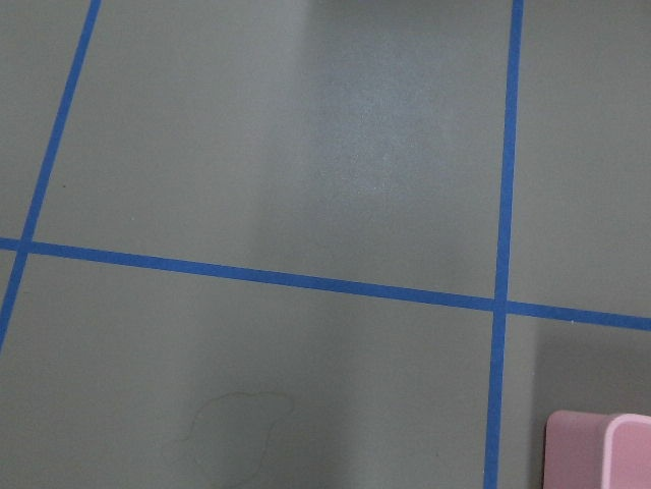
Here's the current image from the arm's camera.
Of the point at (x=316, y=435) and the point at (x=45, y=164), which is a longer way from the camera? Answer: the point at (x=45, y=164)
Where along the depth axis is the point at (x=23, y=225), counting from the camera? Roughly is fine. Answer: 16in
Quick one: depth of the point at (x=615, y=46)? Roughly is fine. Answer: 17in
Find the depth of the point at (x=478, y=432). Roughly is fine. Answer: 14in
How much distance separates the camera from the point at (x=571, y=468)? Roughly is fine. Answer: 12in
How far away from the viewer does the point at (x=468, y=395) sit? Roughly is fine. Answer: 14in
